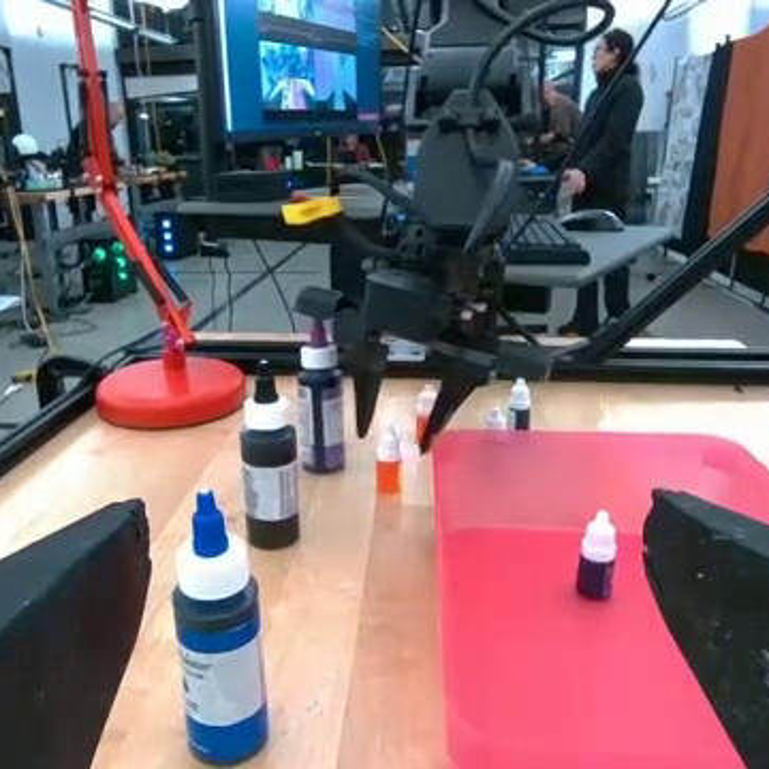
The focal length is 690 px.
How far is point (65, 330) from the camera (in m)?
3.578
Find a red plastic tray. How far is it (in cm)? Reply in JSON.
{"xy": [571, 686], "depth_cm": 33.1}
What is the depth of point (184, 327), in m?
0.706
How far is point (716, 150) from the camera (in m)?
3.737
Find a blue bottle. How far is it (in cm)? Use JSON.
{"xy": [216, 605], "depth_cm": 26.6}
